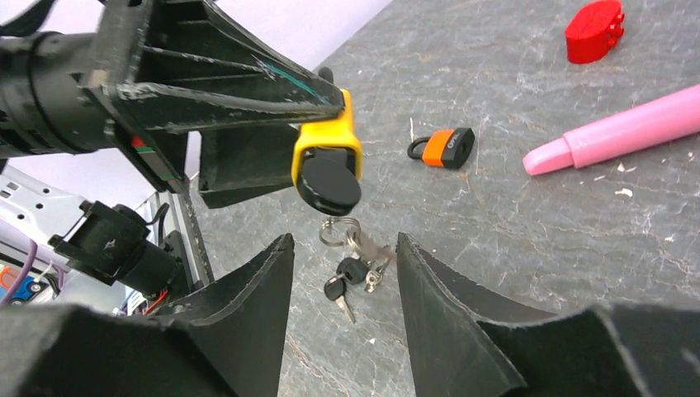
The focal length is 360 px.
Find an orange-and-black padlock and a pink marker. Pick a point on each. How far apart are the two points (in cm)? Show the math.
Orange-and-black padlock: at (446, 152), depth ≈ 36.4 cm
Pink marker: at (659, 121), depth ≈ 26.3 cm
Difference in the image plane ≈ 13.3 cm
Depth difference = 36.4 - 26.3 = 10.1 cm
Distance = sqrt(difference in the image plane^2 + depth difference^2) = sqrt(13.3^2 + 10.1^2) = 16.7 cm
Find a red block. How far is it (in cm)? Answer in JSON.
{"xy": [593, 32], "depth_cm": 34.9}
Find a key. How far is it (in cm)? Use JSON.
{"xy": [353, 269], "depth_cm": 34.9}
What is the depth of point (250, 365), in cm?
8.2
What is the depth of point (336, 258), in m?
0.382
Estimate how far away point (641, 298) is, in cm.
22.8
